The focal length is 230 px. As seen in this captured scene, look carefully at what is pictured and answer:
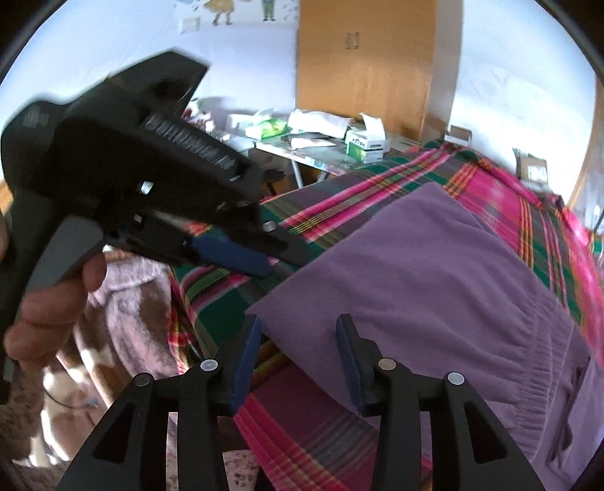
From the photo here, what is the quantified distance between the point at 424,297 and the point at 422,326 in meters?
0.025

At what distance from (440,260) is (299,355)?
129 mm

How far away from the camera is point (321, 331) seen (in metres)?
0.134

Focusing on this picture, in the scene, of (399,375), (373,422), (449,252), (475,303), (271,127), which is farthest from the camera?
(271,127)

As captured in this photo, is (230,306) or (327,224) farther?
(327,224)

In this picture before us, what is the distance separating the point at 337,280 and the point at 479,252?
0.140m

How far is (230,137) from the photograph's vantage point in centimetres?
83.8

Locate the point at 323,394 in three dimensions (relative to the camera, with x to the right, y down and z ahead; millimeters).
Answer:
(13, 75, 115)

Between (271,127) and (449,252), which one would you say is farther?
(271,127)

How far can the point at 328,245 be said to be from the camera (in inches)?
7.77

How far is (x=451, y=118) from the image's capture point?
3.638 feet

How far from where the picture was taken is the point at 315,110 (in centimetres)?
119.7

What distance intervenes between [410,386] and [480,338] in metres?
0.106

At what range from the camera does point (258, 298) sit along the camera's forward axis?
0.531 ft

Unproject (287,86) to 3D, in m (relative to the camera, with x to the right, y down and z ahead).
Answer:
(-0.078, -1.089, 1.168)

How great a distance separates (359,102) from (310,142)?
1.827ft

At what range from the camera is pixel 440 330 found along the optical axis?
12.3 centimetres

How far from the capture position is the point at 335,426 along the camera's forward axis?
3.96 inches

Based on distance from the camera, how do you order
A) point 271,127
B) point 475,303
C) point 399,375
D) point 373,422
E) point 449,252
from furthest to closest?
point 271,127 → point 449,252 → point 475,303 → point 373,422 → point 399,375

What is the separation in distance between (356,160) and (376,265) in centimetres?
57.6

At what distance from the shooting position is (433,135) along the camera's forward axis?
1009mm

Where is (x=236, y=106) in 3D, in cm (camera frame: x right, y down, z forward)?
(-35.2, -85.4, 105.7)

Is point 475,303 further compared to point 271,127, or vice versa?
point 271,127
